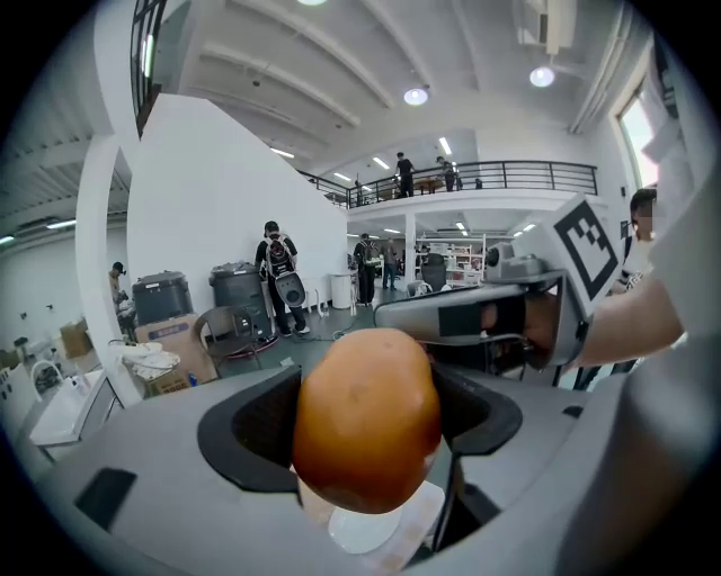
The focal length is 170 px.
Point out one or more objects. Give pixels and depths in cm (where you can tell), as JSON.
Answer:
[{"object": "white plate", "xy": [363, 527]}, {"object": "food", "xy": [367, 416], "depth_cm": 8.3}]

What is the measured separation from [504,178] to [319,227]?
4.639 meters

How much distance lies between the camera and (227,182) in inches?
66.63

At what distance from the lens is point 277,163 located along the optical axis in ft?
7.321

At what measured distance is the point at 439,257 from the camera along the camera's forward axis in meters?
2.189

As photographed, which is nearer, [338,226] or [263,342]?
[263,342]

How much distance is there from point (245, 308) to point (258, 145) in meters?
2.423

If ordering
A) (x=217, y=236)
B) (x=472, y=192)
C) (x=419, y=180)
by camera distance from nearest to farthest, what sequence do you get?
(x=217, y=236) < (x=472, y=192) < (x=419, y=180)

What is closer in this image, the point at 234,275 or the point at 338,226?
the point at 234,275

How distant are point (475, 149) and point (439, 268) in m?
6.112

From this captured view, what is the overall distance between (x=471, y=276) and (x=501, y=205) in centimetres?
194.3

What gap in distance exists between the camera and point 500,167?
314.4 cm

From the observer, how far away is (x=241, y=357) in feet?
5.223

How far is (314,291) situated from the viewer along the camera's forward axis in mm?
3169

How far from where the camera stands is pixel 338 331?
2.386m

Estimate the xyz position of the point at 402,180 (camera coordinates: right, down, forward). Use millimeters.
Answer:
(1136, -3053, 4394)

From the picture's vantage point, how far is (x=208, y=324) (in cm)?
120.1

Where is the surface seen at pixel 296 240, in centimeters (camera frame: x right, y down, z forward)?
(-114.1, -78.9, 276.2)
